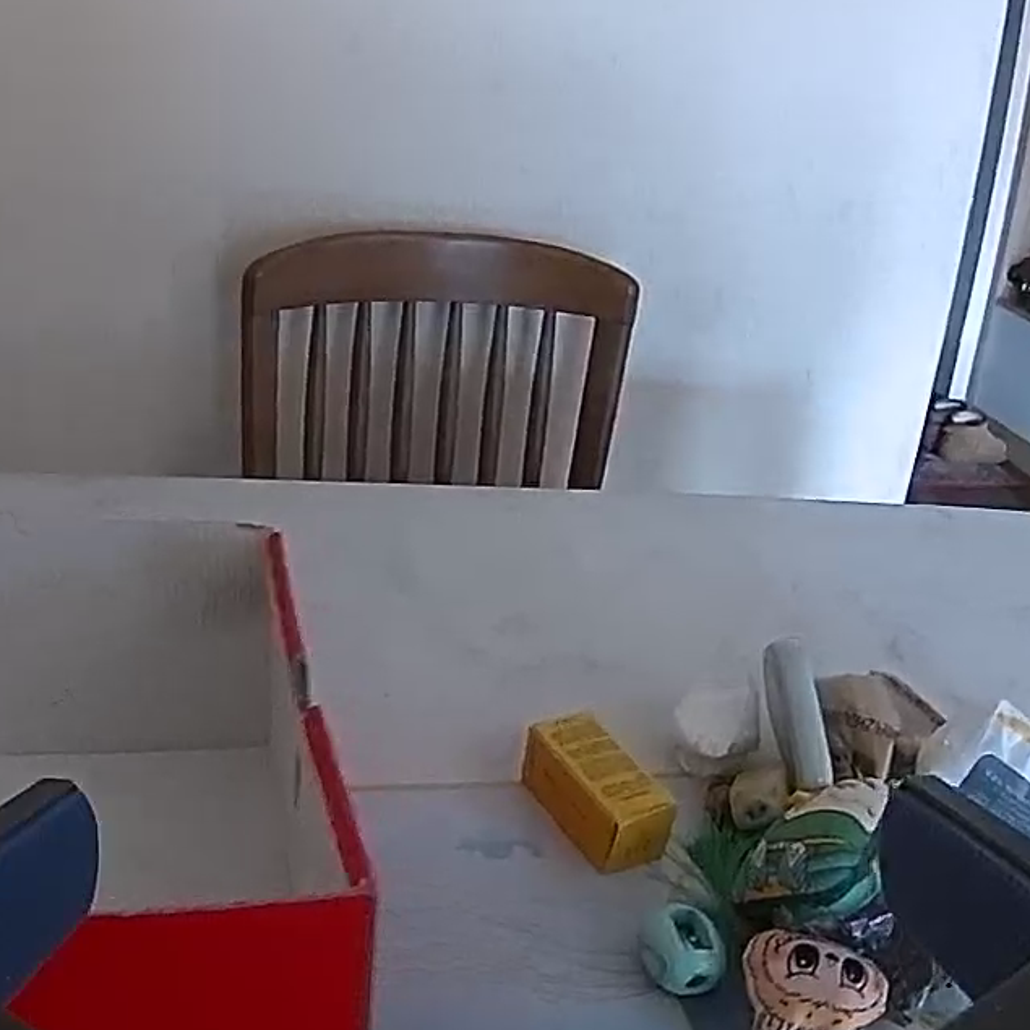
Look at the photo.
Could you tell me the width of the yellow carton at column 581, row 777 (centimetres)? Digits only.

4.1

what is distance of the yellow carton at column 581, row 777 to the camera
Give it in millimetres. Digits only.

486

